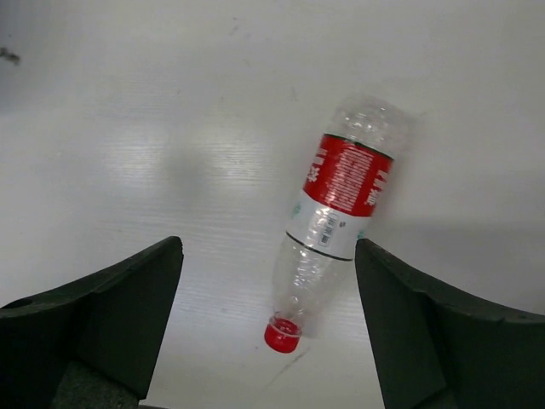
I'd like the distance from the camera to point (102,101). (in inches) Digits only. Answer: 13.8
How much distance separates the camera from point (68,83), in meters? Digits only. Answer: 0.355
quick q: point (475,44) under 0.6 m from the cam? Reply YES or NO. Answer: YES
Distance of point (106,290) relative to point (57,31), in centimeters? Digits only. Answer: 38.7
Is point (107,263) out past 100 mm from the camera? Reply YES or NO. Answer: YES
